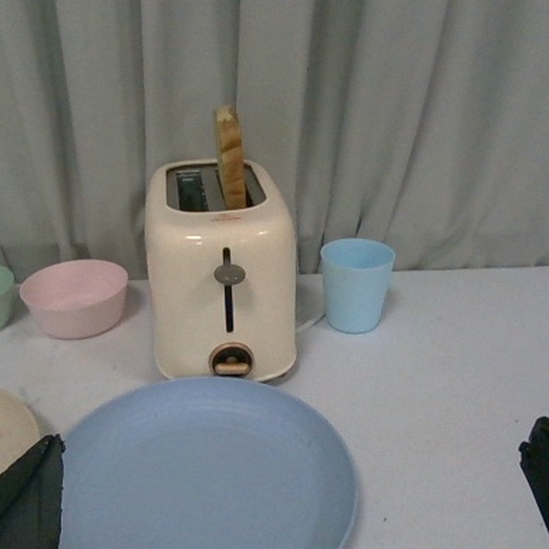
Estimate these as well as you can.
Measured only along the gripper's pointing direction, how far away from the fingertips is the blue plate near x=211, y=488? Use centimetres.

Still 22.5 cm.

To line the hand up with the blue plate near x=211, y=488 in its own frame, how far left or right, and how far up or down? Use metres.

Shift 0.019 m left and 0.258 m down.

